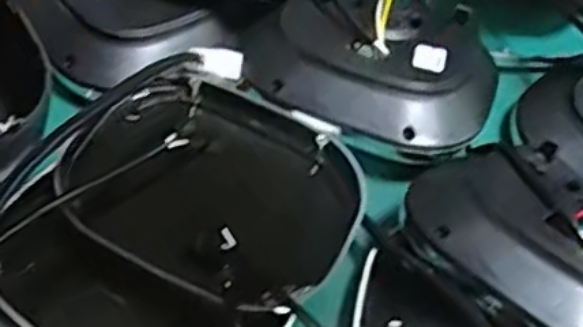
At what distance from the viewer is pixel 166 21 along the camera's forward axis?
444 mm

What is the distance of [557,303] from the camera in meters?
0.346

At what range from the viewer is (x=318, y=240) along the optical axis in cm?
40.0

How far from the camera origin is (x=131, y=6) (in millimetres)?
445

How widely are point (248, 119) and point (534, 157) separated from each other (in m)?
0.144

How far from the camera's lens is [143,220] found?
39.4cm

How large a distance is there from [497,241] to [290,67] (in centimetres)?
14.7

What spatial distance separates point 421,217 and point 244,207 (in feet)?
0.280

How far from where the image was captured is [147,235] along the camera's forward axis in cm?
39.0

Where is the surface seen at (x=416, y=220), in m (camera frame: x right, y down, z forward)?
(0.057, 0.027, 0.384)

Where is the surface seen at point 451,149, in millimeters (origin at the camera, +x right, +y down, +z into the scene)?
(81, -6, 433)

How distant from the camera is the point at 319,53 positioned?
448 millimetres

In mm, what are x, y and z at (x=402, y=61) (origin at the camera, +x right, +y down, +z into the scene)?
(57, -53, 447)

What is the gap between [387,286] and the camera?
1.346ft

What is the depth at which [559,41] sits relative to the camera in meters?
0.548
